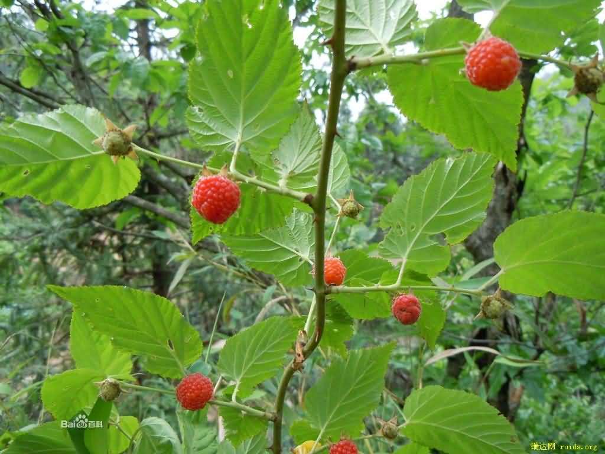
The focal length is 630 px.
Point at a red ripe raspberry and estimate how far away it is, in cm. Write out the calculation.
Position in the image: (493, 64)
Edge pixels: (464, 64), (520, 65)
Span in pixels = sqrt((520 - 464)^2 + (65 - 64)^2) = 56 px
Physical span ≈ 1.3 cm
Distance from the camera = focal length * physical span / span in pixels = 630 * 1.3 / 56 = 14.6 cm
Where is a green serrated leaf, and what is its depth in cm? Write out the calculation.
Position in the image: (457, 97)
Edge pixels: (425, 41), (515, 168)
Span in pixels = sqrt((515 - 425)^2 + (168 - 41)^2) = 156 px
Physical span ≈ 4.6 cm
Distance from the camera = focal length * physical span / span in pixels = 630 * 4.6 / 156 = 18.6 cm
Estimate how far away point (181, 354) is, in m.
0.212
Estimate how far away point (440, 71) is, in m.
0.175
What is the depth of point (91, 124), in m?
0.180
